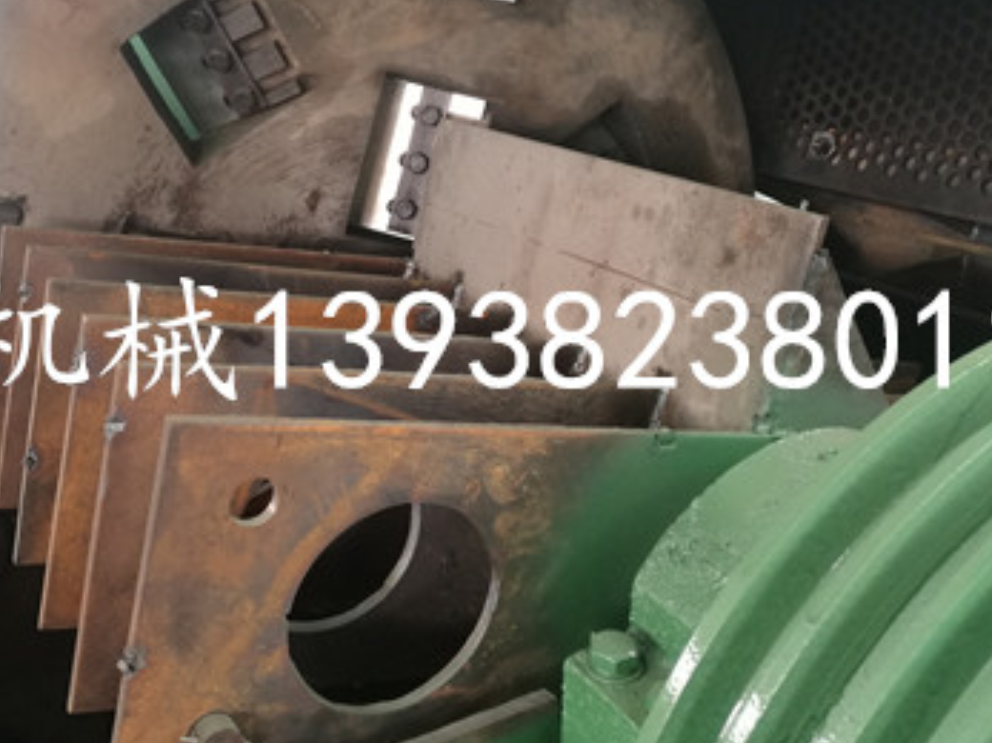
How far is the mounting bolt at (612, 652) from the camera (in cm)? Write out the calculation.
Endpoints: (586, 654), (646, 654)
Physical size ~ 3.1 cm
Apparent size = 646 - 586 = 60 px
Focal length ~ 1120 px
Depth = focal length * physical size / apparent size = 1120 * 3.1 / 60 = 57.9 cm
